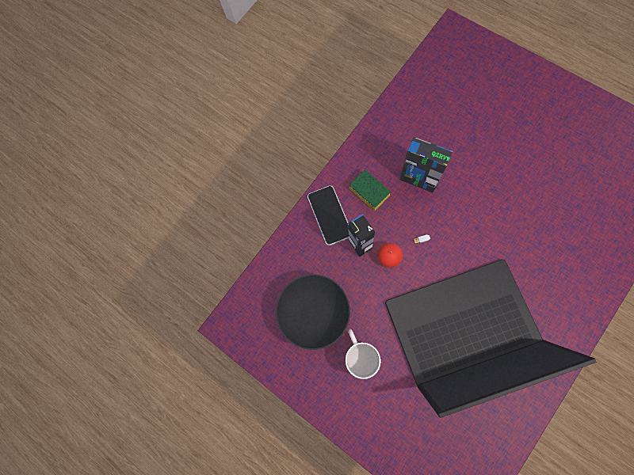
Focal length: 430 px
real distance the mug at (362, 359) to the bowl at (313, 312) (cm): 16.0
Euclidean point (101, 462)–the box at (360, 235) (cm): 147.8
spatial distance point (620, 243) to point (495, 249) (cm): 29.0
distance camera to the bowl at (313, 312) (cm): 104.2
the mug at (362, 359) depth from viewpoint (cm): 100.6
